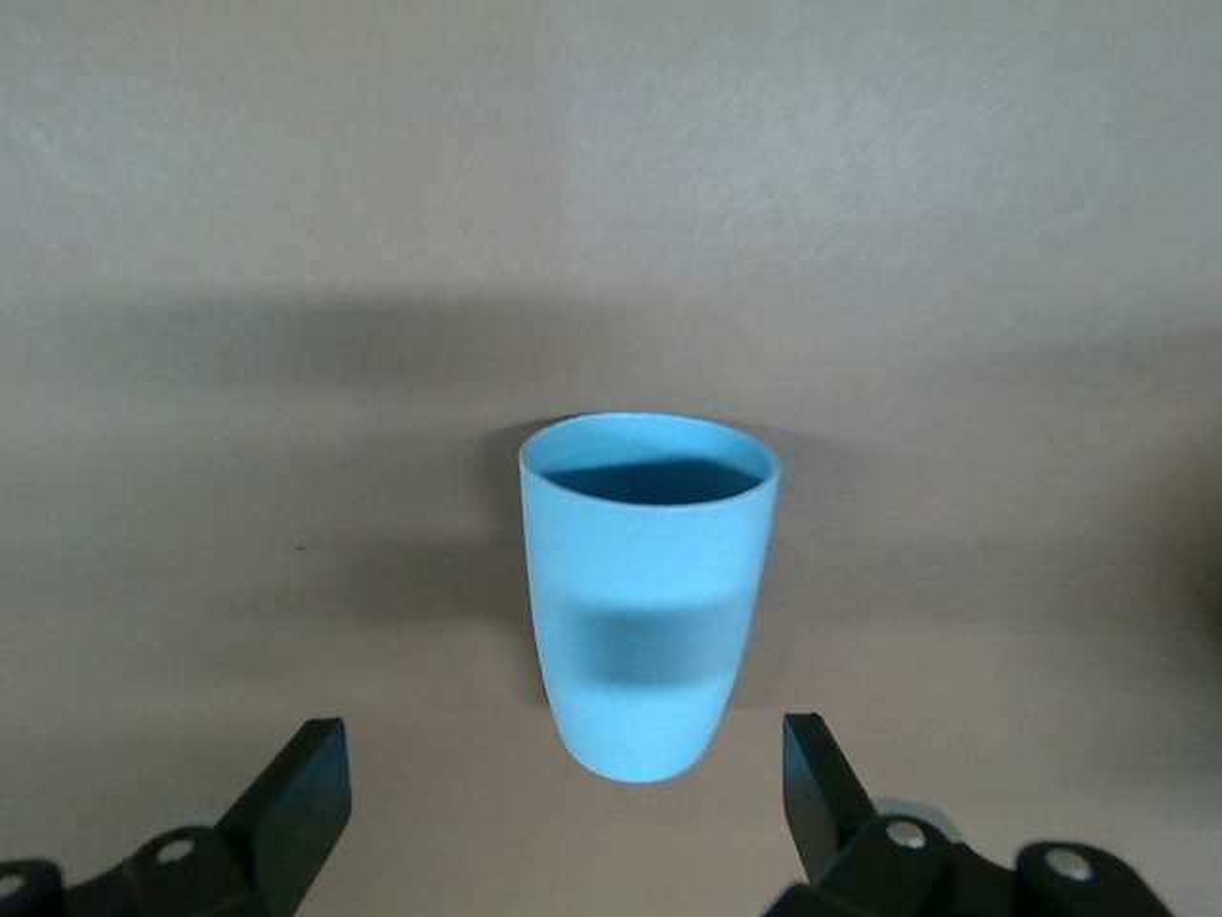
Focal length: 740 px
Whats the length of the light-blue cup at column 617, row 648
(in mm) A rough figure will do.
122 mm

Does the light-blue cup at column 617, row 648 measure wider than 30 mm across? (yes/no)
yes

